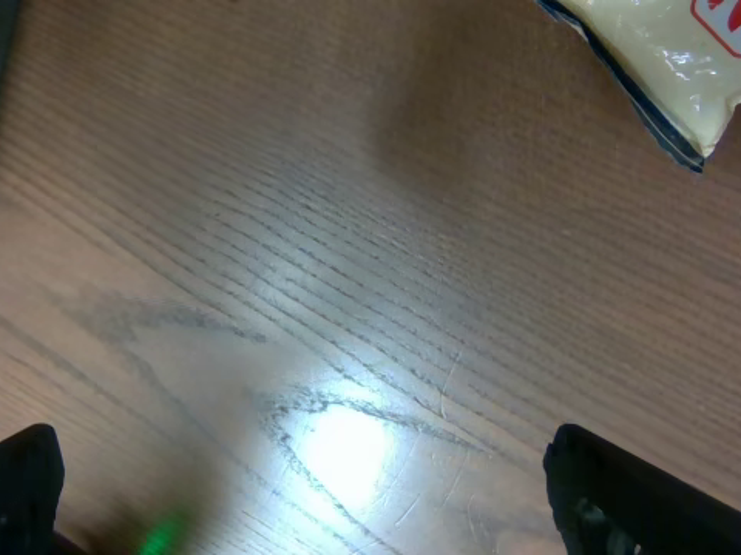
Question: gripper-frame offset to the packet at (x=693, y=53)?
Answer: 10.5 centimetres to the right, 6.8 centimetres up and 7.4 centimetres forward

